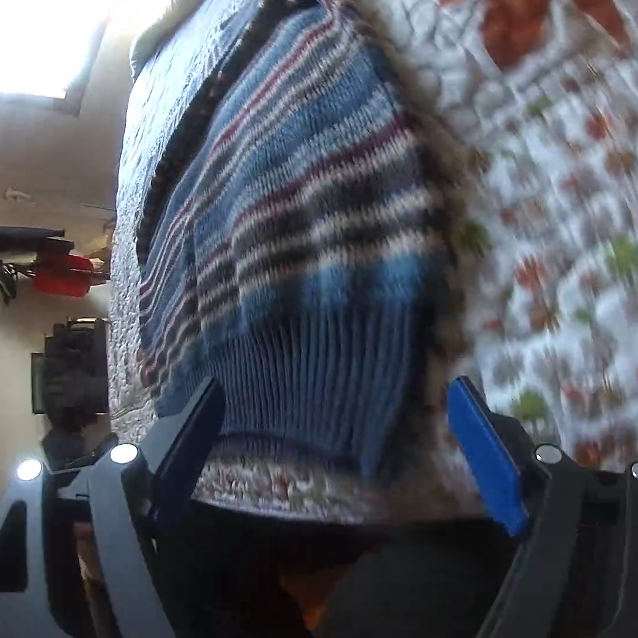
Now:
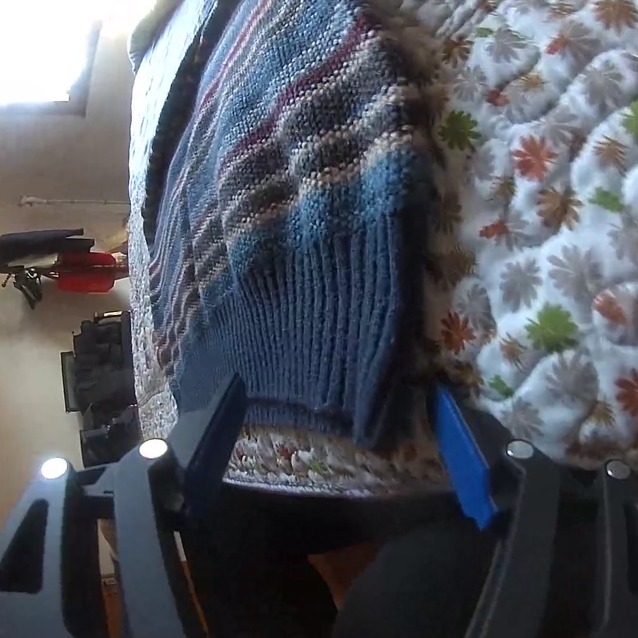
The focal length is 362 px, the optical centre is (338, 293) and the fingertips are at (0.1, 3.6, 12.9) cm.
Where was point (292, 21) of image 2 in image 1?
[325, 89]
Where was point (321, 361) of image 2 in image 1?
[332, 411]
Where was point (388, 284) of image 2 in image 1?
[401, 358]
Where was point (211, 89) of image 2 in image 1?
[228, 130]
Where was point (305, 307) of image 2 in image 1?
[319, 363]
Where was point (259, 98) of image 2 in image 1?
[284, 159]
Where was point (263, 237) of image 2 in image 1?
[281, 294]
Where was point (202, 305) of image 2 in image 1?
[202, 339]
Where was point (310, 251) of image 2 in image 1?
[328, 317]
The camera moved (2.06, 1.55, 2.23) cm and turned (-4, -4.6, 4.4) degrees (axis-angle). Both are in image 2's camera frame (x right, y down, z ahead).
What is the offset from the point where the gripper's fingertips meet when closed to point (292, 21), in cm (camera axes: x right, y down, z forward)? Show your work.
In image 1: (325, 89)
Lens distortion: too large to triangulate
Depth ≈ 14.0 cm
Right of the camera ≈ -2.3 cm
Down from the camera ≈ -13.5 cm
From the fingertips = (right, down, depth) − fingertips = (-2.3, -13.5, 14.0) − (0.1, 3.6, 12.9) = (-2.4, -17.1, 1.1) cm
If I closed now, would that point be between the fingertips? no
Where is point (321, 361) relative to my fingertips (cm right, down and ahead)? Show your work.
In image 1: (332, 411)
Lens distortion: small
With the camera's turn undone = (332, 411) rotated by (4, 4.6, -4.4) degrees = (369, 383)
Disparity in x = 369 − 321 = 48 px
Pixels from centre = 369 − 338 = 31 px
Depth = (focal length × move right − pixels from centre × move ahead) ÷ disparity = (362 × 2.06 − 31 × 2.23) ÷ 48 = (745.72 − 69.13) ÷ 48 = 676.59 ÷ 48 = 14.1 cm
Right of the camera = (x − centre x) × depth ÷ focal length = (321 − 338) × 14.1 ÷ 362 = -0.7 cm
Down from the camera = (y − centre y) × depth ÷ focal length = (361 − 293) × 14.1 ÷ 362 = 2.6 cm
From the fingertips = (right, down, depth) − fingertips = (-0.7, 2.6, 14.1) − (0.1, 3.6, 12.9) = (-0.8, -1.0, 1.2) cm
If I closed now, would that point be between the fingertips? maybe
